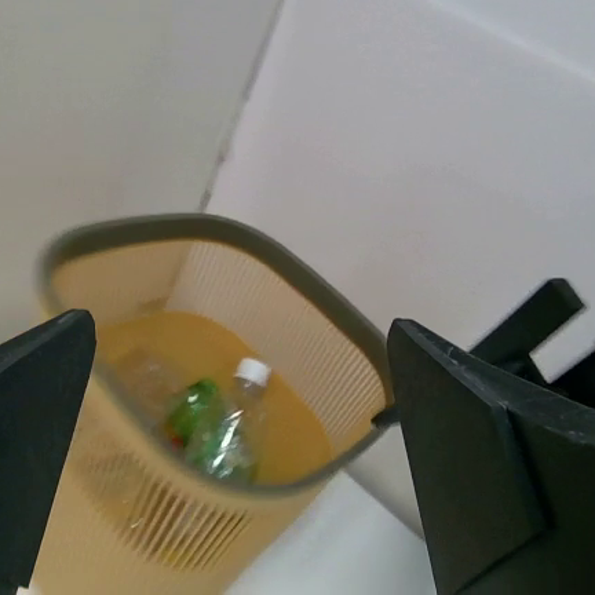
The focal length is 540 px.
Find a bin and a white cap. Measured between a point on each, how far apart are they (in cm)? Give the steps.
Bin: at (142, 522), depth ~ 31.5 cm
White cap: at (252, 371), depth ~ 52.0 cm
Gap in the image plane ~ 8.0 cm
Depth gap = 52.0 - 31.5 = 20.5 cm
Straight-line distance = sqrt(gap in the image plane**2 + depth gap**2) = sqrt(8.0**2 + 20.5**2) = 22.0 cm
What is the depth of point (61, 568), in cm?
38.9
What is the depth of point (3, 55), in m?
0.44
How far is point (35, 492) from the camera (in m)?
0.12
